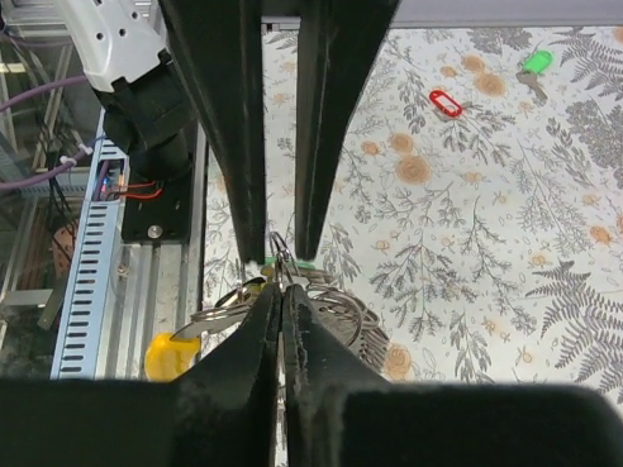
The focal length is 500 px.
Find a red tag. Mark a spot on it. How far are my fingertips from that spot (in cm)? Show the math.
Where the fingertips would meet: at (284, 294), depth ≈ 14.9 cm
Red tag: at (450, 106), depth ≈ 61.2 cm
Ahead = object depth - fingertip depth = 61.2 - 14.9 = 46.3 cm
Right of the fingertips ≈ 20.3 cm
Down from the fingertips ≈ -17.4 cm
Straight-line distance = √(ahead² + right² + down²) = √(46.3² + 20.3² + (-17.4)²) = 53.5 cm
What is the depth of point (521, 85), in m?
0.64
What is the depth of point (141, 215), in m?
0.52
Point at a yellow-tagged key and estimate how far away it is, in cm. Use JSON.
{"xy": [165, 353], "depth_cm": 17.4}
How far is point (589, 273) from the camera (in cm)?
50.2
